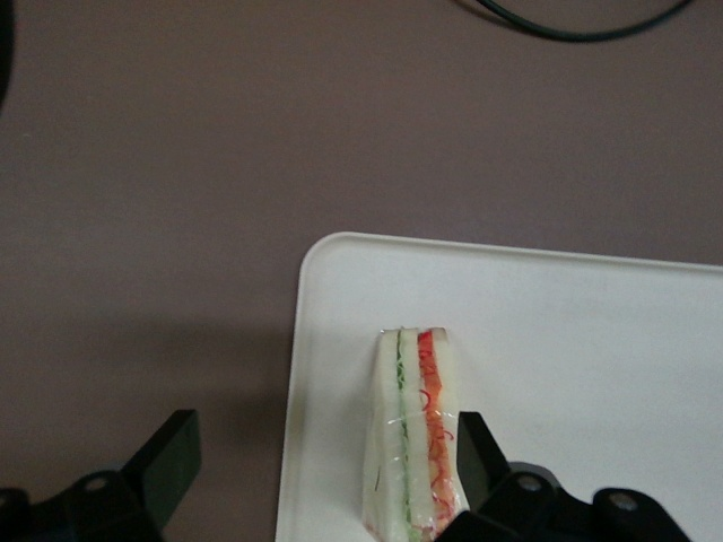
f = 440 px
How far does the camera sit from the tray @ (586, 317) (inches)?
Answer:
About 13.1 in from the camera.
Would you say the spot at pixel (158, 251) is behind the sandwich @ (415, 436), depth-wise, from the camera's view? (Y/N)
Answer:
Y.
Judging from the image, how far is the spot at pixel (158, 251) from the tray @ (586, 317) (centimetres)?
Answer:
They're about 33.1 cm apart.
